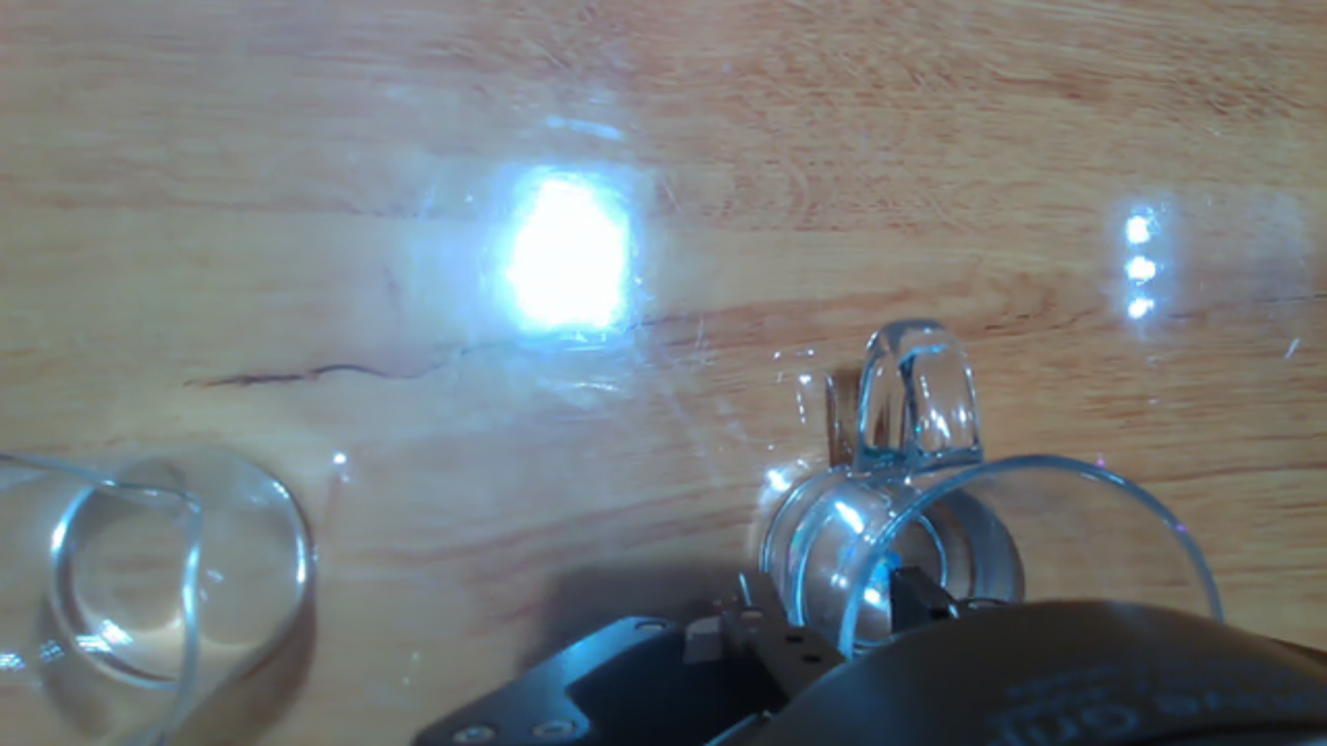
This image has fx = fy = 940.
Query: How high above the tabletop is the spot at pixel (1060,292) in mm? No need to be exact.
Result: It's 0 millimeters up.
